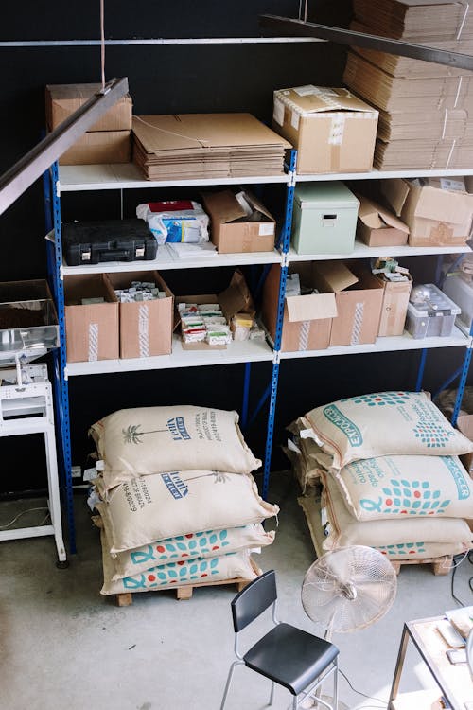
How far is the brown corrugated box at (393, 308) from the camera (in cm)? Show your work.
Endpoints: (396, 281), (394, 337)
Actual span ~ 34.8 cm
Span in the image = sqrt((396 - 394)**2 + (337 - 281)**2) = 56 px
Focal length ~ 840 px
Distance = focal length * actual span / span in the image = 840 * 34.8 / 56 = 522.0 cm
